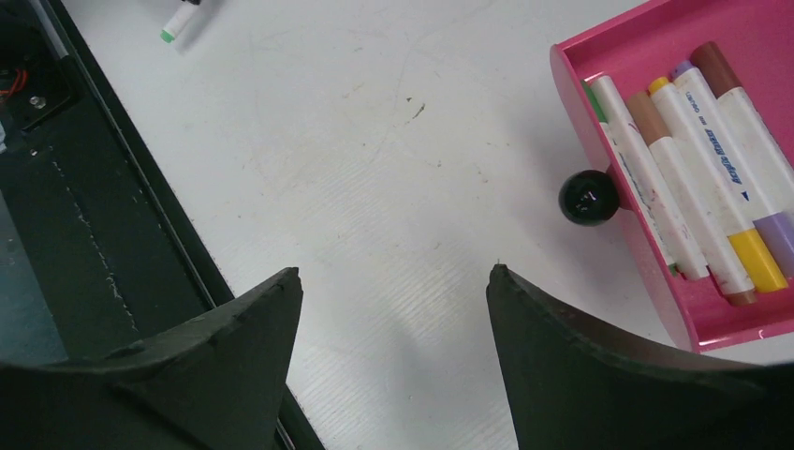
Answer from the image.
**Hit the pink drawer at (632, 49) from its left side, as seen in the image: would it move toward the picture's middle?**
no

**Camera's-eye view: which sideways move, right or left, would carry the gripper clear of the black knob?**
left

